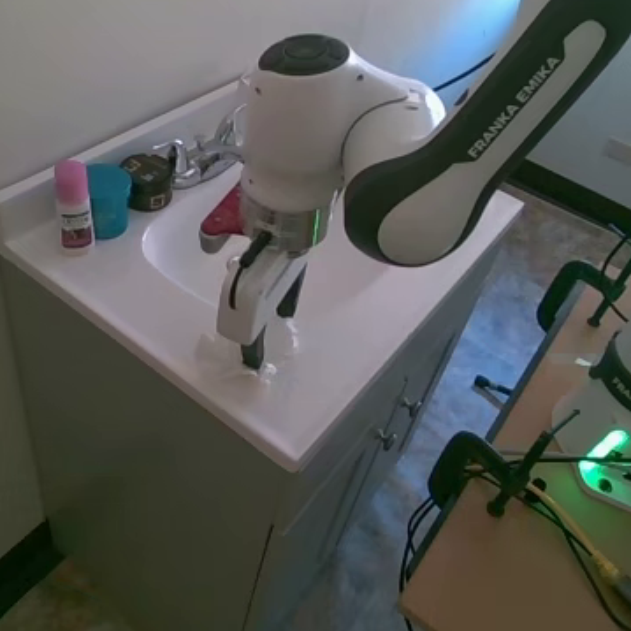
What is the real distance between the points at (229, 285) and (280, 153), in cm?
12.8
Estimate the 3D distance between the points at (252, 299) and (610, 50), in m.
0.33
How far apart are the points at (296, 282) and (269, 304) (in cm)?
11.2
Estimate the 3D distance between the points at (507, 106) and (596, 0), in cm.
7.9
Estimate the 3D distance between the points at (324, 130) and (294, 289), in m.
0.26
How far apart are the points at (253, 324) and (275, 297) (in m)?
0.05
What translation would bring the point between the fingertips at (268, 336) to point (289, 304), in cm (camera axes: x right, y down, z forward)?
2.4, -3.5, 1.1
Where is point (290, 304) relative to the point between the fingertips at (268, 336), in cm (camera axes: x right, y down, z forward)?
2.6, -3.5, 1.0
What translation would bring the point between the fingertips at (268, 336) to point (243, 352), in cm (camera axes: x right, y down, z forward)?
-2.6, 1.2, -4.8
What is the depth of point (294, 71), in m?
0.52
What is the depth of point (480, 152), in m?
0.47
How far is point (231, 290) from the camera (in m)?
0.60
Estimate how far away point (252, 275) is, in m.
0.61
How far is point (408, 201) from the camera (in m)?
0.49
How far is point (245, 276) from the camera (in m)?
0.60
